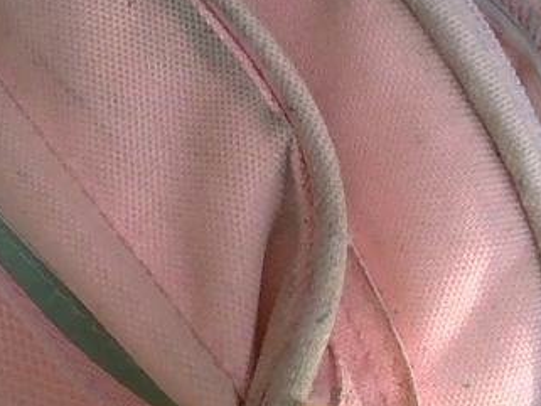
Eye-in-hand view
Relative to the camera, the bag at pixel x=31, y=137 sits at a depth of 0.099 m.
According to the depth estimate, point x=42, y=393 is 0.110 m from the camera.
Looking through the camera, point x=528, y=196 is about 0.101 m away.
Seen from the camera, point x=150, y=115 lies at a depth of 0.095 m.
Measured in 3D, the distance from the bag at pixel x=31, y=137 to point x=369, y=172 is 0.052 m.
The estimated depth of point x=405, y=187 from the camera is 0.103 m.
